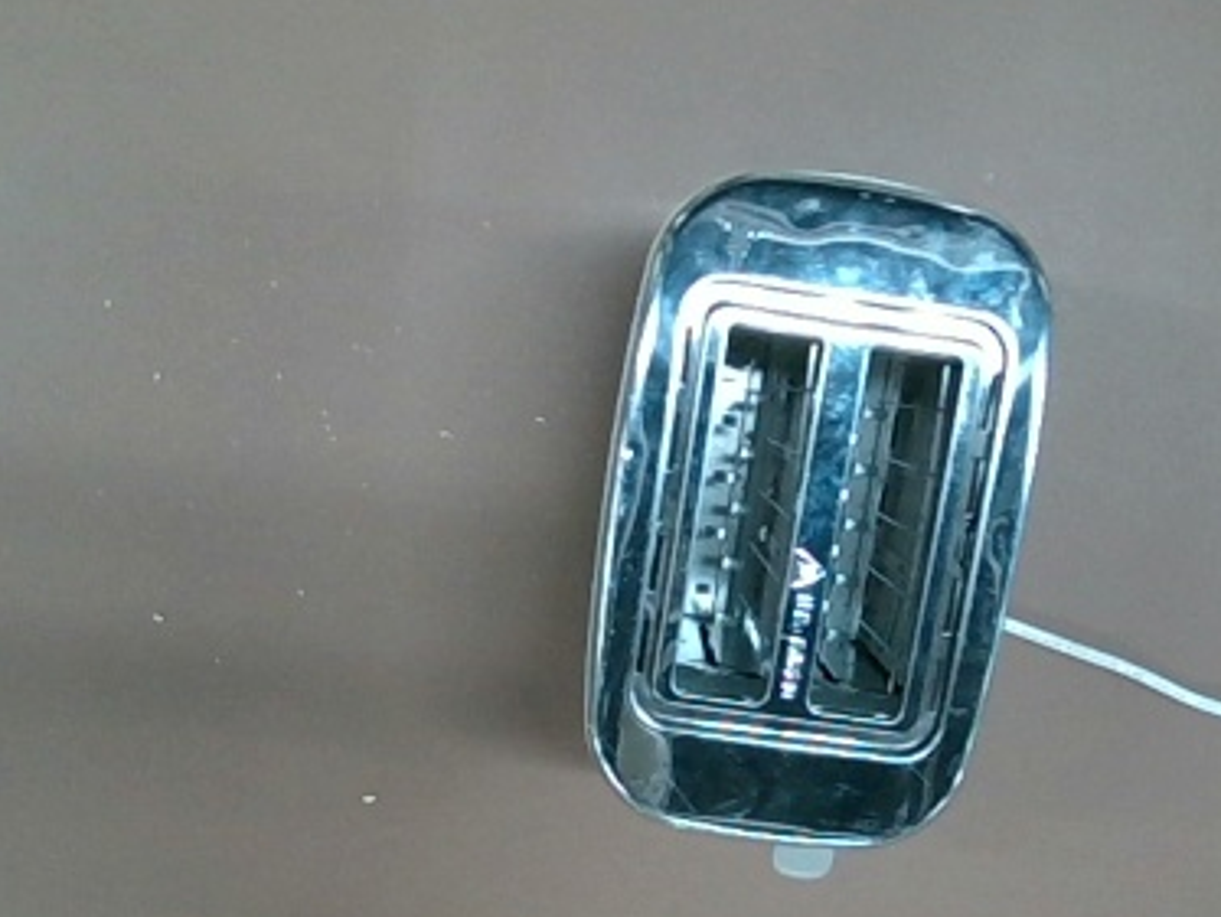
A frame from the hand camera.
please estimate depth for the toaster seen at (814, 549)
Give it in millimeters. Return JSON.
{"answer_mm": 474}
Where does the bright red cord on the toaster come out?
The cord is whitish, not red; it comes out on the right.
Let's figure out how wide the toaster seen at (814, 549) is. Give it in millimeters. Return JSON.
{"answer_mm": 155}
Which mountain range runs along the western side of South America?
The Andes
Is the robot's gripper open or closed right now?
I can't tell, because no gripper is visible in the photo.
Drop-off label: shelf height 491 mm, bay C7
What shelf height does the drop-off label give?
491 mm
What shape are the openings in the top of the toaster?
They are long, narrow rectangles.
